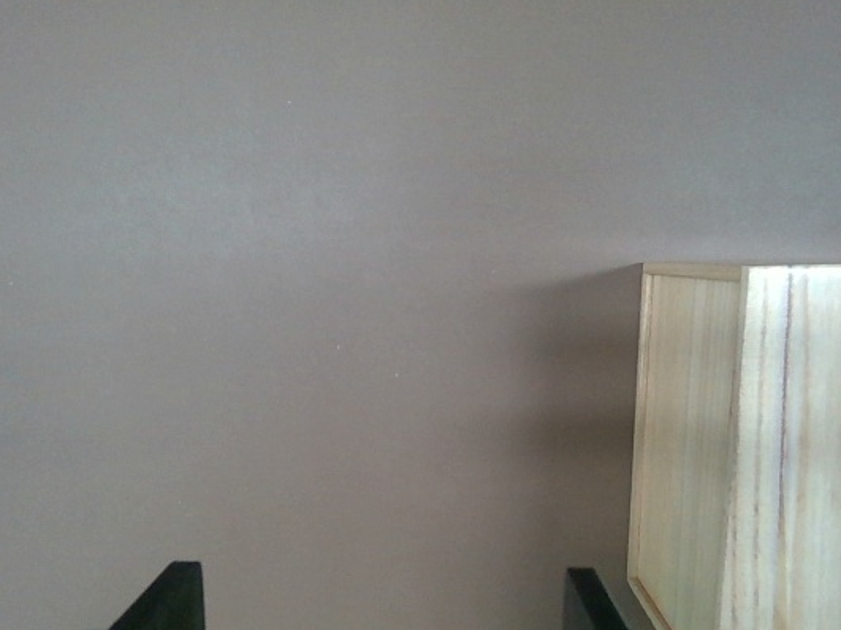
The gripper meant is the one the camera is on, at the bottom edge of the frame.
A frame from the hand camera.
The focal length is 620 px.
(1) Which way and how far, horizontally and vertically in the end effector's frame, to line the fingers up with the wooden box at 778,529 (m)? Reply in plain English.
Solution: In the gripper's own frame, pointing the fingers straight at the wooden box at 778,529 calls for a shift of 0.266 m right and 0.076 m down.
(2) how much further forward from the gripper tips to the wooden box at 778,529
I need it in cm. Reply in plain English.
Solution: The forward distance from the fingertips along the approach axis to the wooden box at 778,529 is 27.0 cm.
